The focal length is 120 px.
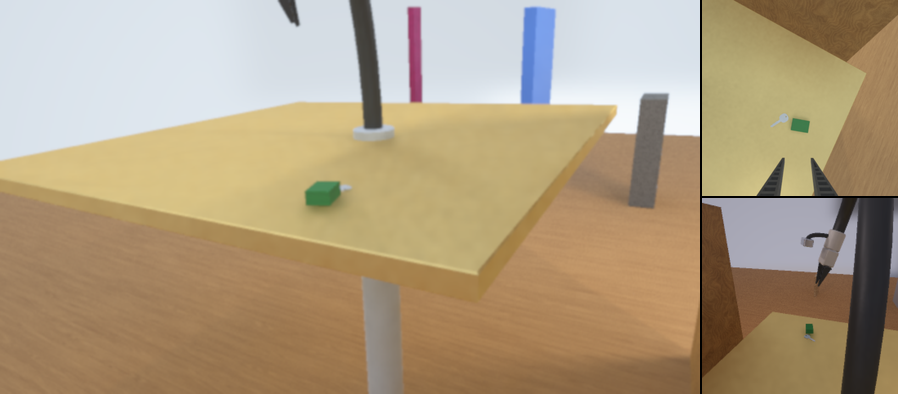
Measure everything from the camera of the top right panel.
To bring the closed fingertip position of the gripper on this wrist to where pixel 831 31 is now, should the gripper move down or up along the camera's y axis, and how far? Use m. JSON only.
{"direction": "up", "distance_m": 0.413}

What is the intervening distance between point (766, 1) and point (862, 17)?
505 mm

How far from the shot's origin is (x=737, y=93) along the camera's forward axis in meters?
0.35

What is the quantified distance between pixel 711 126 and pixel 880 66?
1.40 m

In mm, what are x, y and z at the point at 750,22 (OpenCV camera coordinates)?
(-155, -236, 388)

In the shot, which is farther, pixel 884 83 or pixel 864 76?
pixel 884 83

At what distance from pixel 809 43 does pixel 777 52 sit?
108 mm

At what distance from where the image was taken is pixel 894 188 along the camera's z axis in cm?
106.0

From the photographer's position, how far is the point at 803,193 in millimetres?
333

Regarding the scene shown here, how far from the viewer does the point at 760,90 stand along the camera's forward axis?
1.184 feet

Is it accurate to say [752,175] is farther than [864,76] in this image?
No

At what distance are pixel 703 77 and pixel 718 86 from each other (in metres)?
0.05

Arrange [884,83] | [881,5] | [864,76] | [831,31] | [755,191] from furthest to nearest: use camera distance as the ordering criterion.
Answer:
[884,83], [831,31], [881,5], [864,76], [755,191]

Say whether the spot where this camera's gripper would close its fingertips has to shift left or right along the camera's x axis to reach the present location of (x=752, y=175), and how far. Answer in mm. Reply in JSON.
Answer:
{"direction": "left", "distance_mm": 123}

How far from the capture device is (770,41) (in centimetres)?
38.6

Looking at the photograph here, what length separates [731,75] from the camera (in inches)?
14.15

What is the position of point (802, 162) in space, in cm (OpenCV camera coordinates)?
(0.5, 17.9, 34.4)

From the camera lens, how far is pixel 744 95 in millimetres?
354

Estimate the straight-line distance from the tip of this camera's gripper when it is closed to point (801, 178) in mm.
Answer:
253

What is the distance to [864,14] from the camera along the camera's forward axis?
1.596 ft

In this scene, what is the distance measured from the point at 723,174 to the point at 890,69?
1487 mm

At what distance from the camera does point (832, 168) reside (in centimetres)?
103.3

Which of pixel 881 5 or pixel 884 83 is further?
pixel 884 83

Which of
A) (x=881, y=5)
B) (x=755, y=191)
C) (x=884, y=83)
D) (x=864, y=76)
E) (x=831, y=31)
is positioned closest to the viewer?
(x=755, y=191)

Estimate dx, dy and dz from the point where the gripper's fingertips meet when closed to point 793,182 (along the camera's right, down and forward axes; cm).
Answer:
(-1.6, 16.0, 19.9)

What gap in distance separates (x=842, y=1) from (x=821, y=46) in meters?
0.31

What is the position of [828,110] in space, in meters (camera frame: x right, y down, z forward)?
(0.085, 0.038, 0.372)
